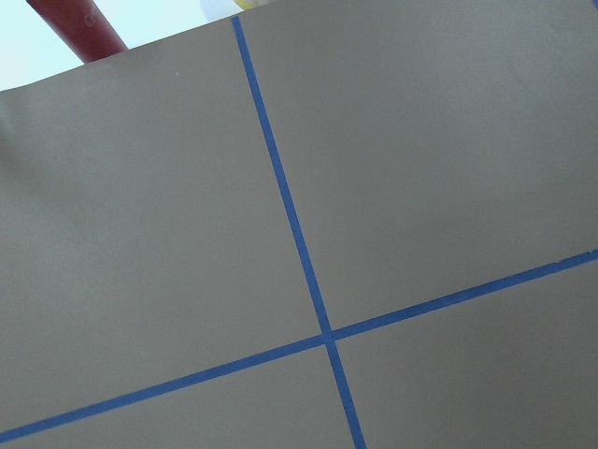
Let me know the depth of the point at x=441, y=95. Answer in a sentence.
The estimated depth of the point at x=441, y=95 from the camera is 47.7 cm.
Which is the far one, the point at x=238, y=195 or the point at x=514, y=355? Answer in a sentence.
Of the two, the point at x=238, y=195 and the point at x=514, y=355, the farther is the point at x=238, y=195.
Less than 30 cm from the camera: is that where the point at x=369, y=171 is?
No.
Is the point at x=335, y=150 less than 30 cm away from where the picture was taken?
No.
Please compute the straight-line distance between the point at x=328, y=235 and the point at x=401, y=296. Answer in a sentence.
The straight-line distance between the point at x=328, y=235 and the point at x=401, y=296 is 9.4 cm.
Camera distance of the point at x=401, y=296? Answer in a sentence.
Judging by eye, the point at x=401, y=296 is 42.6 cm from the camera.
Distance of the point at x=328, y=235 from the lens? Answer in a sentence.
The distance from the camera to the point at x=328, y=235 is 44.9 cm.
